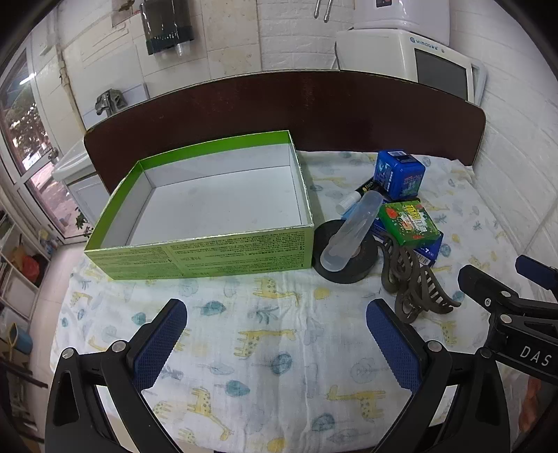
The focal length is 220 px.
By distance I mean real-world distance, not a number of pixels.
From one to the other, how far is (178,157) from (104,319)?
11.07 inches

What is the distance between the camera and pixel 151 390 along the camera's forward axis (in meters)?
0.147

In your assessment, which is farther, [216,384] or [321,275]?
[321,275]

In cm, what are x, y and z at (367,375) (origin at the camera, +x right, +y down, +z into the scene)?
(8.0, 12.3, 15.1)

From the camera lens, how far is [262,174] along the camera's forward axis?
348mm

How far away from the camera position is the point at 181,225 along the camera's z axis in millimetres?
289

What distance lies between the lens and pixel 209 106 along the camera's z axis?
27.5 centimetres

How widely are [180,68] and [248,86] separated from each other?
612 mm

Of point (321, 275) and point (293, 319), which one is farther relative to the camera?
point (321, 275)

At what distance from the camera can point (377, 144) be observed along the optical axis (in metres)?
0.324

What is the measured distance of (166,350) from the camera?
77 mm

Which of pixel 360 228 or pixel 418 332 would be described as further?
pixel 360 228

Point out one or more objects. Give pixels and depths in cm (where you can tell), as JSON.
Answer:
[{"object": "dark wooden headboard", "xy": [314, 108], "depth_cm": 28.4}, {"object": "black marker", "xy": [362, 189], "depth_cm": 28.8}, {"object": "clear plastic tube", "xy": [352, 229]}, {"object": "empty green cardboard box", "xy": [195, 251], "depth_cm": 19.3}, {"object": "white appliance", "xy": [418, 55]}, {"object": "black tape roll", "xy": [349, 271], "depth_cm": 20.7}]

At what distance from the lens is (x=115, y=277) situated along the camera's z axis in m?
0.231

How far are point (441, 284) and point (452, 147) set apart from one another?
316 millimetres

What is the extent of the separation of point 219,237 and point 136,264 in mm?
120

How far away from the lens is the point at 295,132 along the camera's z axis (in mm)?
316

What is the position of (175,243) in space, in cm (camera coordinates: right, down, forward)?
(-9.4, 0.5, 18.2)
